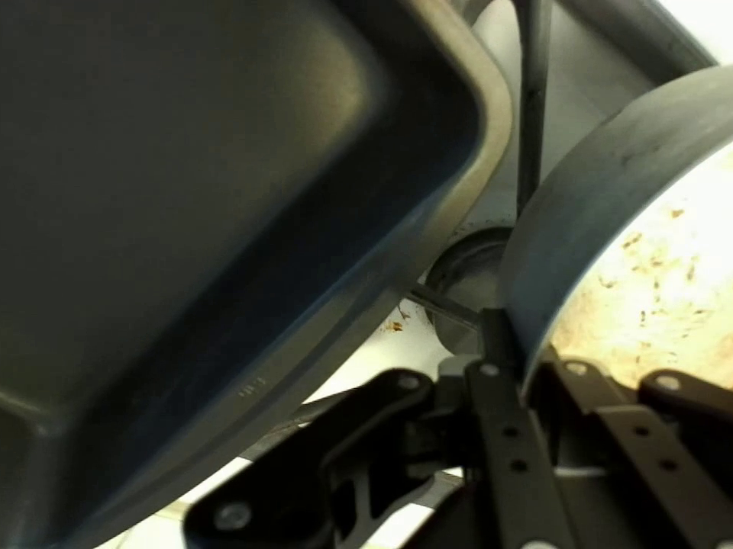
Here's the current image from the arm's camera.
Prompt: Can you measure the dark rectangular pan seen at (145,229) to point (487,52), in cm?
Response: ~12.4 centimetres

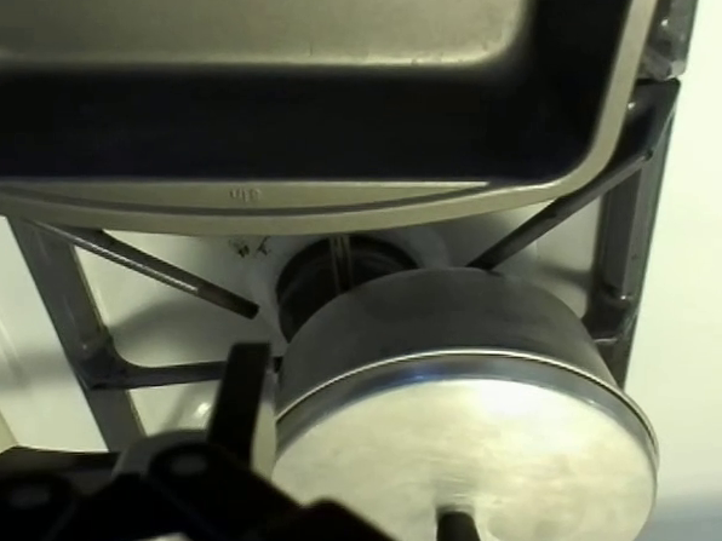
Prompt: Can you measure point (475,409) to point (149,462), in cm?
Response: ~20.2 centimetres

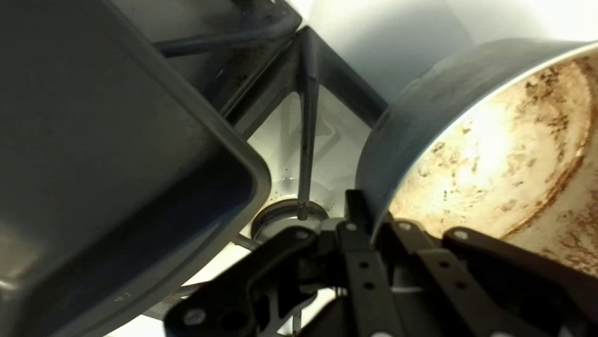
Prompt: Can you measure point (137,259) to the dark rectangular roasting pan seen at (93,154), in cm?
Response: ~6.3 centimetres

